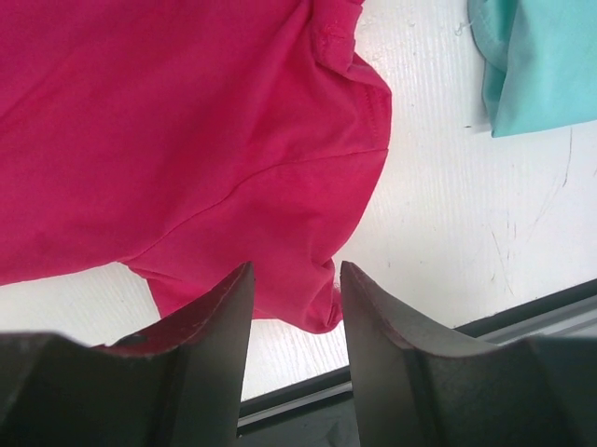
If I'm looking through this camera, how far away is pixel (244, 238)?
9.8 in.
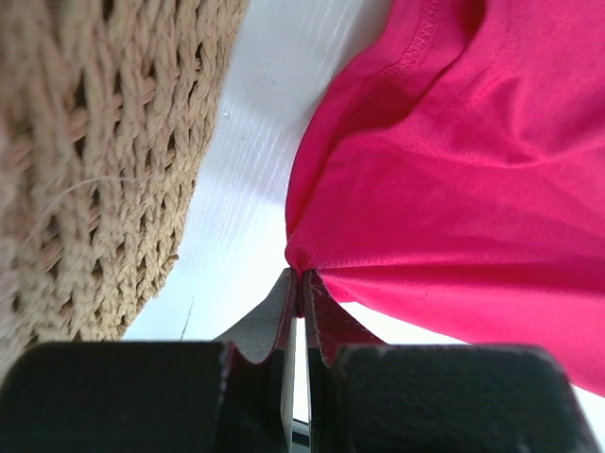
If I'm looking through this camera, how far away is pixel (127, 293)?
6.8 in.
